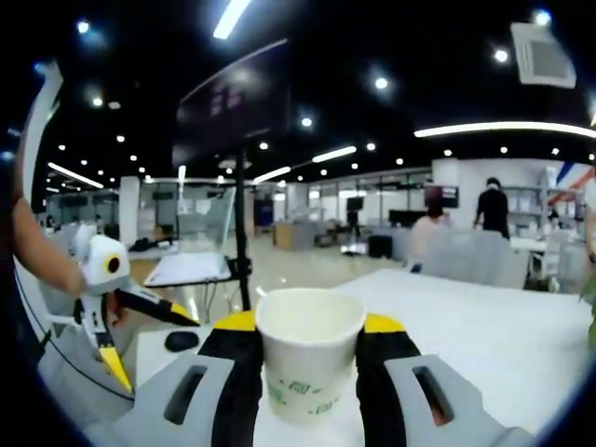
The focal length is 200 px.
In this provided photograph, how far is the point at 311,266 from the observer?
3.950 metres

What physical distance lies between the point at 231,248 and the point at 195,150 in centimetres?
485.7

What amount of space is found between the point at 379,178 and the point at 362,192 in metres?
0.650

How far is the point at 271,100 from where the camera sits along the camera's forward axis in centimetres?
43.6

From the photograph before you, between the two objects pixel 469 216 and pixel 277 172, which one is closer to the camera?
pixel 469 216

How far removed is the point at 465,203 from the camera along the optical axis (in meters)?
3.481

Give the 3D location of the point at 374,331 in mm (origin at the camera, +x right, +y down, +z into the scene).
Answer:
(32, 49, 80)

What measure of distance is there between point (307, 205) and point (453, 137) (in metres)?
4.382

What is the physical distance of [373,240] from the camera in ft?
14.337

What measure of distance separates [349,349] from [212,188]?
659.1 centimetres

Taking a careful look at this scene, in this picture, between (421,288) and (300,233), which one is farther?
(300,233)

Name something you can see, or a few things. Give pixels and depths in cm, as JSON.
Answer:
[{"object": "upright paper cup", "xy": [308, 358], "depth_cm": 7.1}]

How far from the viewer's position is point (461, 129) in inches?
88.18

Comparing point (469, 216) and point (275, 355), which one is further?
point (469, 216)

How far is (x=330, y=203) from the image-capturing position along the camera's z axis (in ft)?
18.602

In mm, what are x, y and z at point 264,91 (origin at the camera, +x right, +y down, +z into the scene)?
(-118, -372, 442)

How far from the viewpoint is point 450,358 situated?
0.289 metres

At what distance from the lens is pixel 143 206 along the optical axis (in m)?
4.844
